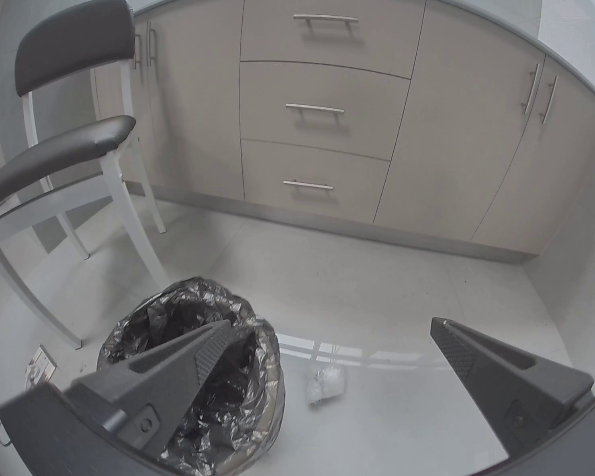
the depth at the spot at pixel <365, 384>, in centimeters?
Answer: Around 39.3 cm
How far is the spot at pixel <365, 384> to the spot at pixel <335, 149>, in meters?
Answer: Around 0.596 m
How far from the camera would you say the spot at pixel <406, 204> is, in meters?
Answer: Around 0.587 m
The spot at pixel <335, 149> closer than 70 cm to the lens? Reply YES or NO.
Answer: YES
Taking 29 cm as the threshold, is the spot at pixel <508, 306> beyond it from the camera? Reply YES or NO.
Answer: YES
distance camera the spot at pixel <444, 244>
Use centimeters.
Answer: Around 70.2 cm
